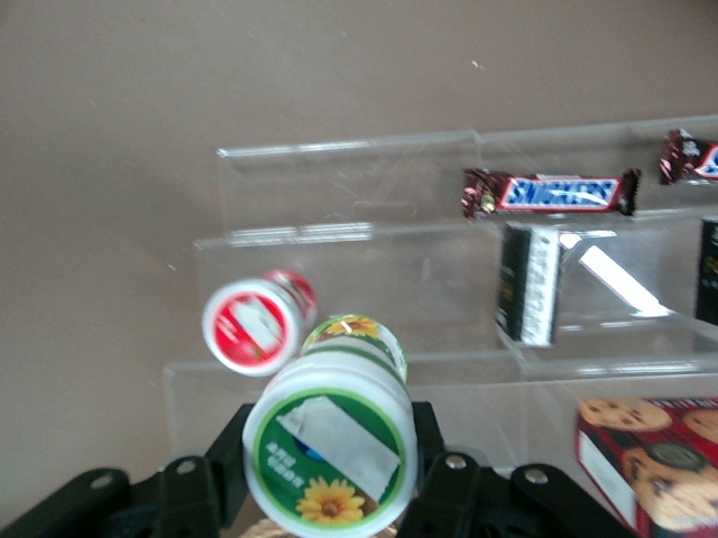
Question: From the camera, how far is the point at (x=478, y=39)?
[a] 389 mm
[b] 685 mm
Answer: a

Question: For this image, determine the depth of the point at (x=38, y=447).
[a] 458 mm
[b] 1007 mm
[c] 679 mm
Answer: a

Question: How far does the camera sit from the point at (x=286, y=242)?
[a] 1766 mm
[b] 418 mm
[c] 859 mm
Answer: b

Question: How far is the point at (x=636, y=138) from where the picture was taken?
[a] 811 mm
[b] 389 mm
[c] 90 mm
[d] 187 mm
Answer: b

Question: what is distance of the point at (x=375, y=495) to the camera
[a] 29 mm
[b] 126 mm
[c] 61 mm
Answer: b

